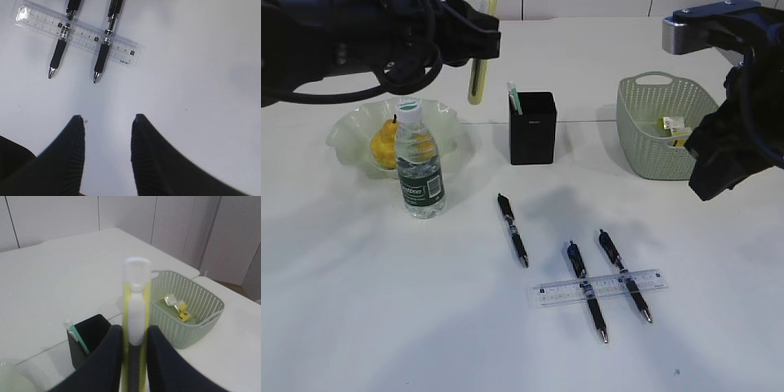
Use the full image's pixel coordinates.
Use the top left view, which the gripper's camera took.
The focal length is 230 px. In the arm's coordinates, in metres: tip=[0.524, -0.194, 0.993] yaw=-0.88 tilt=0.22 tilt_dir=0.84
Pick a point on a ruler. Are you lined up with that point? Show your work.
Ruler: pixel (78, 31)
Where the gripper would land: (108, 61)
Error right in the picture ≈ -0.039 m
Error up in the picture ≈ 0.039 m
Picture right, in the arm's axes = (cos(yaw), sin(yaw)) = (cos(-0.88), sin(-0.88)) = (0.637, -0.771)
Picture up, in the arm's axes = (-sin(yaw), cos(yaw)) = (0.771, 0.637)
Move = error right × picture right + error up × picture up = -0.039 × (0.637, -0.771) + 0.039 × (0.771, 0.637) = (0.005, 0.055) m
Target = tip + move = (0.524, -0.194) + (0.005, 0.055) = (0.529, -0.139) m
Distance to move = √(0.005² + 0.055²) = 0.055 m
Lined up (within 0.02 m)? 0.055 ≥ 0.02, so no
